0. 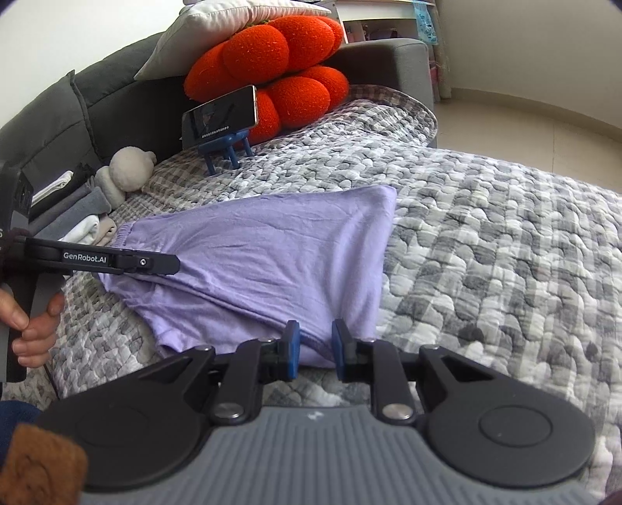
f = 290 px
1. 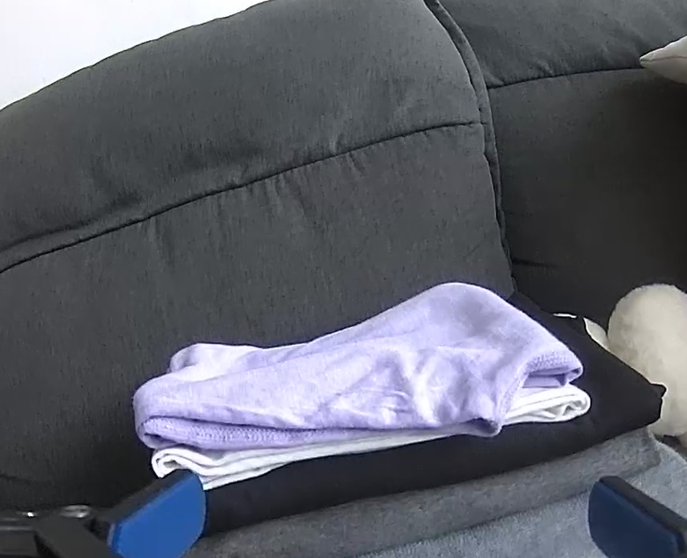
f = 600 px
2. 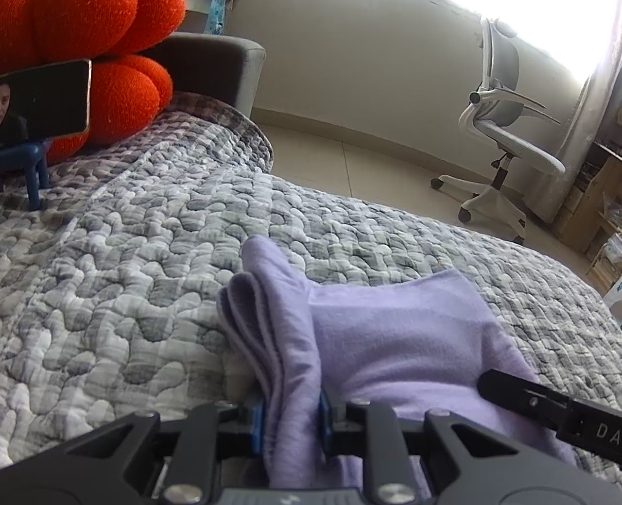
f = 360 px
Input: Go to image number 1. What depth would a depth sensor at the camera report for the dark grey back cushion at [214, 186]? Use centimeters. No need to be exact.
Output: 50 centimeters.
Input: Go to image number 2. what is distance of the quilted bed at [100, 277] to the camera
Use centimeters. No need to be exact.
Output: 19 centimeters.
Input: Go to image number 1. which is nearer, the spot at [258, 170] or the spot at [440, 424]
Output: The spot at [440, 424].
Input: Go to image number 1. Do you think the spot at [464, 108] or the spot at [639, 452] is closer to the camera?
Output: The spot at [639, 452].
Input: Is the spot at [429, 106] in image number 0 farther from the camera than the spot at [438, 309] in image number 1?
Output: Yes.
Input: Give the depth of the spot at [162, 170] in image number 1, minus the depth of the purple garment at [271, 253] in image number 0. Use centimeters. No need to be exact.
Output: 28 centimeters.
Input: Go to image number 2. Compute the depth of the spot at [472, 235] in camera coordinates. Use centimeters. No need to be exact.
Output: 40 centimeters.
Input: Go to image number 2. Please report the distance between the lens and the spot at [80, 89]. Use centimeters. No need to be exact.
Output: 25 centimeters.
